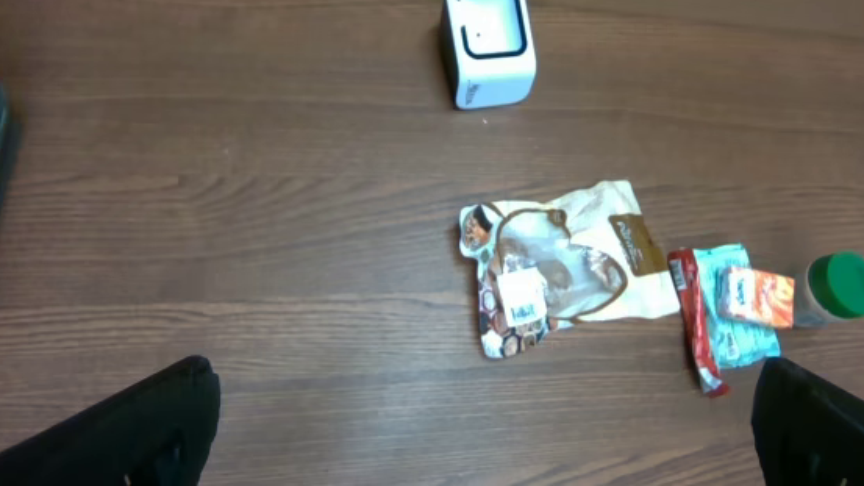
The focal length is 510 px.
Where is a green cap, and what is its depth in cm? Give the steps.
Location: (844, 277)
Endpoints: (838, 254), (854, 318)
Size in the image = √((854 - 838)² + (318 - 254)²) = 66 px
Real size ≈ 6.4 cm
Distance from the camera = focal length × real size / size in the image = 510 × 6.4 / 66 = 49.5 cm
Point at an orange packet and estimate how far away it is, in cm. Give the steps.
Location: (756, 291)
Endpoints: (752, 322), (763, 272)
Size in the image = √((763 - 752)² + (322 - 272)²) = 51 px
Real size ≈ 5.3 cm
Distance from the camera = focal length × real size / size in the image = 510 × 5.3 / 51 = 53.0 cm
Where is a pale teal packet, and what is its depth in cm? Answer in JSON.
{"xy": [744, 343], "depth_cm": 53.0}
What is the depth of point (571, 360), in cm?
50.3
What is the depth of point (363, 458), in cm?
43.1
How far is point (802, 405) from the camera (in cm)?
7.9
